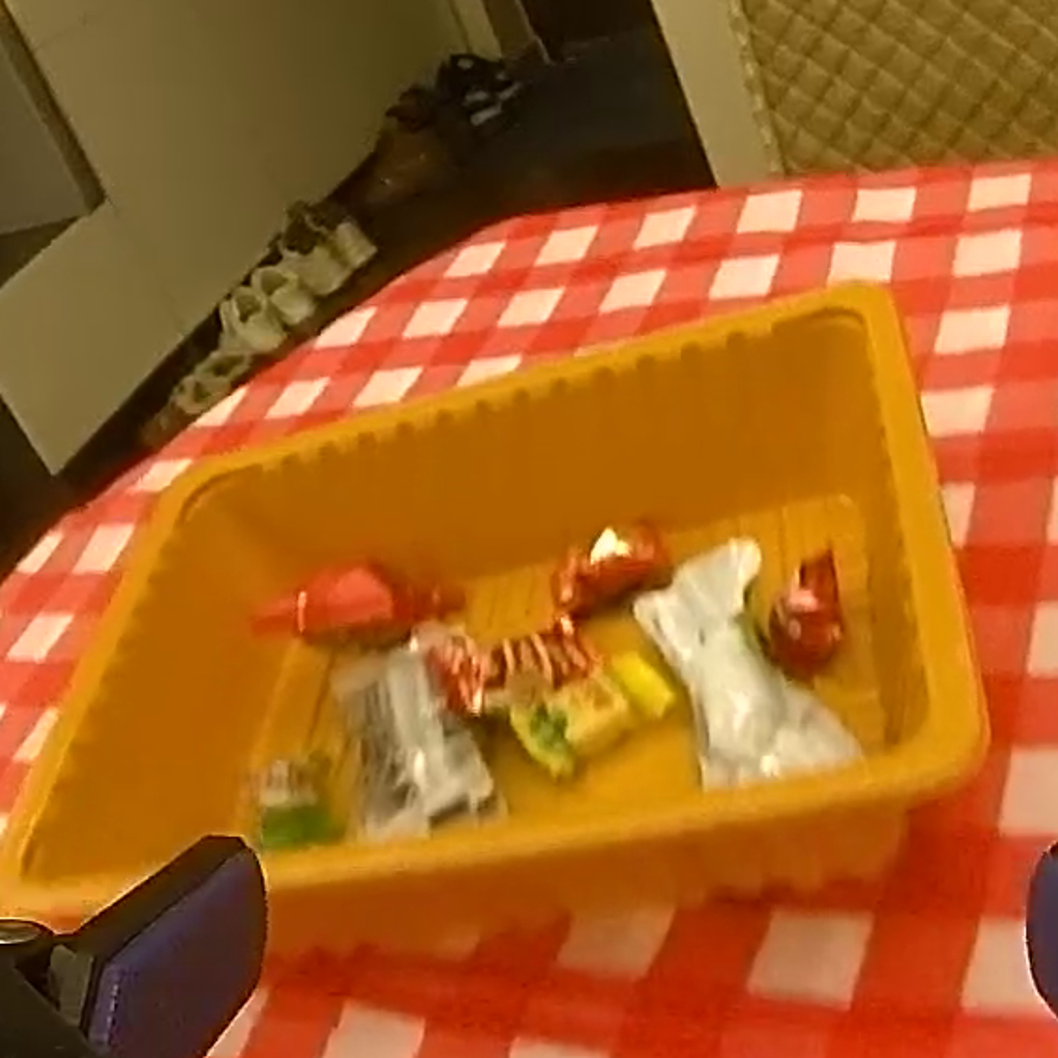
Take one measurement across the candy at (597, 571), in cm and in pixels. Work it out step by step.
Real size ~ 4.1 cm
Opposite edges: (553, 593), (663, 540)
Size in pixels = sqrt((663 - 553)**2 + (593 - 540)**2) = 122 px
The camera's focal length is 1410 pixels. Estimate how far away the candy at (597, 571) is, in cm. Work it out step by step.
Distance = focal length * real size / size in pixels = 1410 * 4.1 / 122 = 47.4 cm
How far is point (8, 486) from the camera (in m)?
2.283
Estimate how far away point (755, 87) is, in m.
1.219
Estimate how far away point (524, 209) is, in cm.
271.7
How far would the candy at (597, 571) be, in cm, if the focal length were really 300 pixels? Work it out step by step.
Distance = focal length * real size / size in pixels = 300 * 4.1 / 122 = 10.1 cm
